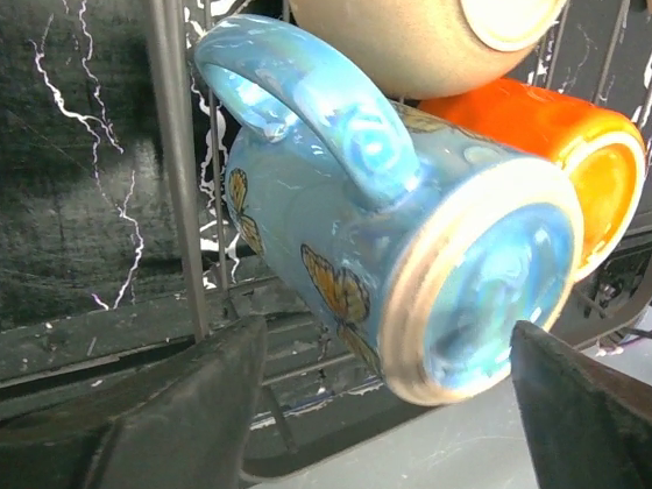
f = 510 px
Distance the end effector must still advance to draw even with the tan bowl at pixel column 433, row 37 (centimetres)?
9 cm along the approach axis.

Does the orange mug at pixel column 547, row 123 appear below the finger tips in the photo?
No.

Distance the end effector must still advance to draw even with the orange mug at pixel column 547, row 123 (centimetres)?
9 cm along the approach axis.

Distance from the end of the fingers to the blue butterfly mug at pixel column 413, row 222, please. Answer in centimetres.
Roughly 4 cm.

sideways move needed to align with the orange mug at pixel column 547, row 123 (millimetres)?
Roughly 64 mm to the right for the orange mug at pixel column 547, row 123.

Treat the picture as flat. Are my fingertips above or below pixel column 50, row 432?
In the picture, the fingertips are above pixel column 50, row 432.

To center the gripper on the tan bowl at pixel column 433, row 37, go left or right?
Should be right.

